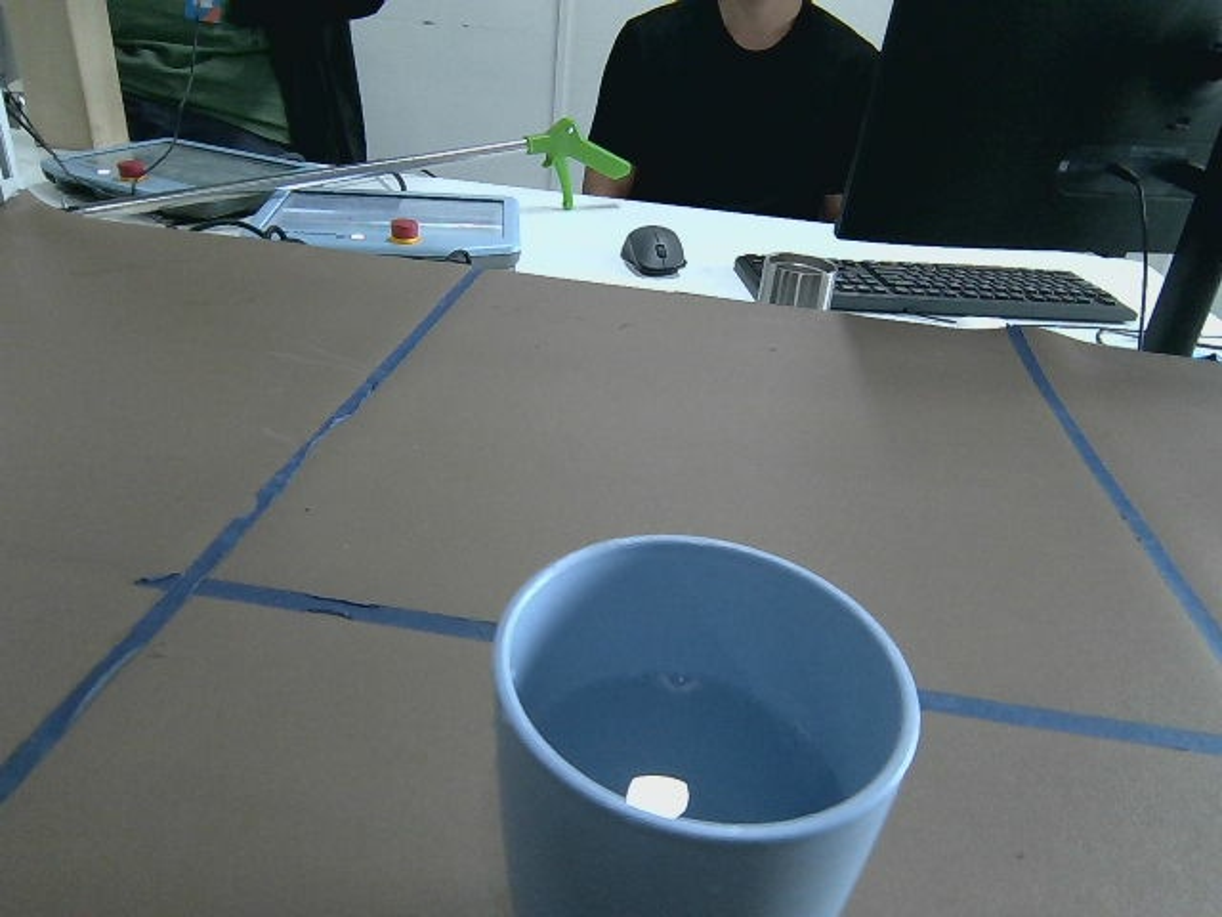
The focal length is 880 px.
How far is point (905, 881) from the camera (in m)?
0.246
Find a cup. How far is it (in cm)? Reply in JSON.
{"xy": [711, 715], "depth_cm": 21.5}
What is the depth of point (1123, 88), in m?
0.673
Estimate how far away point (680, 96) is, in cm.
143.2
